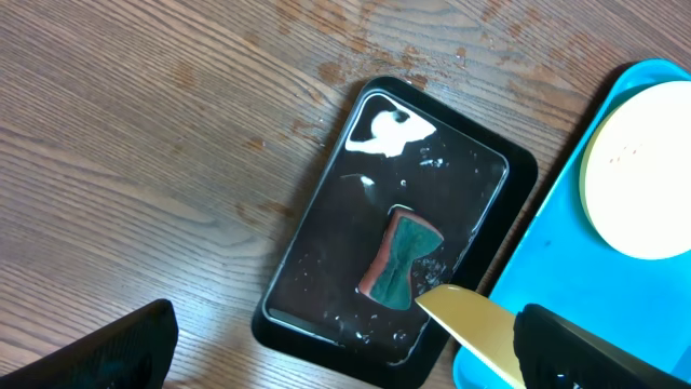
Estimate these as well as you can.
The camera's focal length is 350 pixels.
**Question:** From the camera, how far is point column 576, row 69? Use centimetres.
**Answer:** 35.5

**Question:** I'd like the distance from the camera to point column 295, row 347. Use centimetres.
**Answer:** 35.4

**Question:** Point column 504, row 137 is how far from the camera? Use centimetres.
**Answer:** 33.9

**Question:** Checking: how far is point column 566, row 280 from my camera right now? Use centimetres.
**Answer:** 39.5

